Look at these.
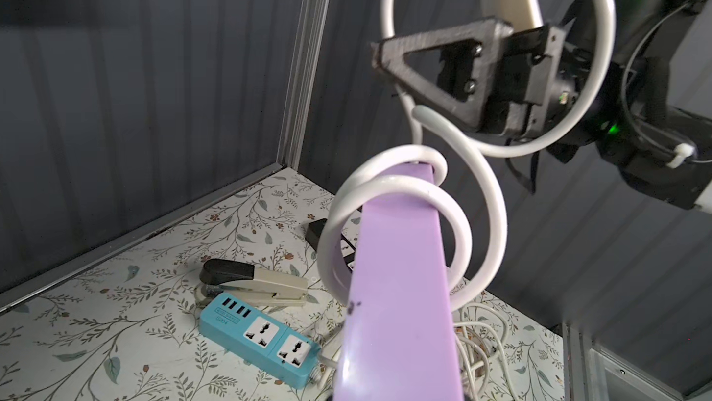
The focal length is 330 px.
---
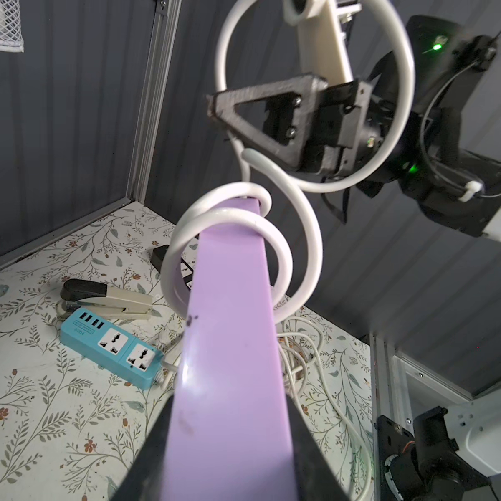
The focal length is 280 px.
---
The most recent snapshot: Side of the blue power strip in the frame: left.
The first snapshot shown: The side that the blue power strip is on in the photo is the left.
